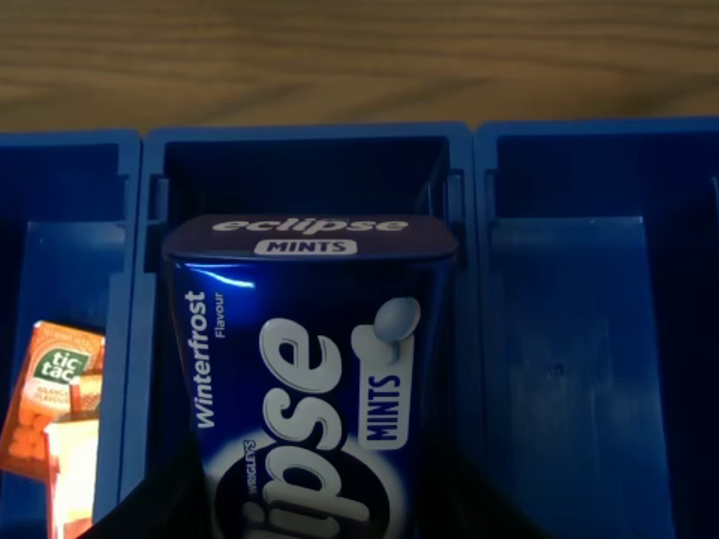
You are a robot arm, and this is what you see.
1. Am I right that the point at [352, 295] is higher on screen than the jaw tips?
yes
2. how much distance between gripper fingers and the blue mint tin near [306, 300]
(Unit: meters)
0.047 meters
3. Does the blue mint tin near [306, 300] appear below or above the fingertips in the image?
above
